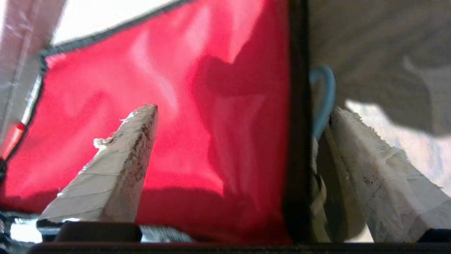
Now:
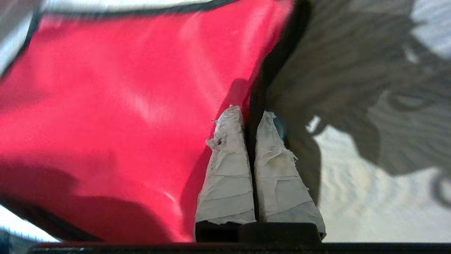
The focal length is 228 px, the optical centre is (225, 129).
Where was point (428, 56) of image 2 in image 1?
out of view
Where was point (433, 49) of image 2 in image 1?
out of view
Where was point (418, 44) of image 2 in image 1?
out of view
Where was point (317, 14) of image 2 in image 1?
out of view
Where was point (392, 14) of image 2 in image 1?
out of view
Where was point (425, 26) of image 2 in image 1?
out of view
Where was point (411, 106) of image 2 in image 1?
out of view
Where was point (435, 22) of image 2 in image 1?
out of view
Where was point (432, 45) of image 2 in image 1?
out of view
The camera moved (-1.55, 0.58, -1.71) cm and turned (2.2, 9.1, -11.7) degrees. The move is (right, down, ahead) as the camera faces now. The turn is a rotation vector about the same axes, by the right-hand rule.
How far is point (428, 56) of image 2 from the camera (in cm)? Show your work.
Match in image 1: out of view, so can't triangulate
Depth ≈ 17.7 cm
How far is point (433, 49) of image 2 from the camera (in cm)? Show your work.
Match in image 1: out of view, so can't triangulate
Depth ≈ 17.5 cm
